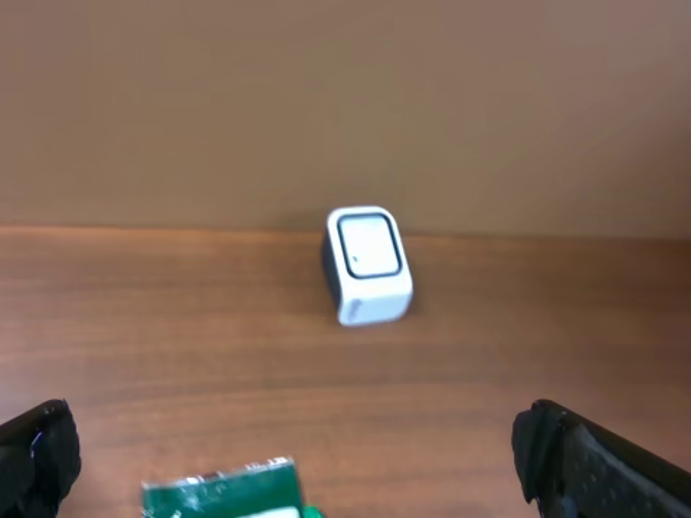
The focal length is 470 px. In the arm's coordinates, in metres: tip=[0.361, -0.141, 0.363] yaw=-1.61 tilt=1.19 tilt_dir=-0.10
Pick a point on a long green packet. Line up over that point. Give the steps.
Long green packet: pixel (255, 491)
Where the gripper would land: below the picture
Offset right in the picture ≈ 0.019 m
Offset up in the picture ≈ 0.087 m
Picture right, in the arm's axes = (cos(yaw), sin(yaw)) = (cos(-1.61), sin(-1.61)) = (-0.039, -0.999)
Picture up, in the arm's axes = (-sin(yaw), cos(yaw)) = (0.999, -0.039)
Move = offset right × picture right + offset up × picture up = 0.019 × (-0.039, -0.999) + 0.087 × (0.999, -0.039) = (0.086, -0.022) m
Goal = tip + move = (0.361, -0.141) + (0.086, -0.022) = (0.447, -0.163) m
Distance to move = √(0.086² + (-0.022)²) = 0.089 m
Lined up before the move (within 0.02 m)? 0.089 ≥ 0.02, so no
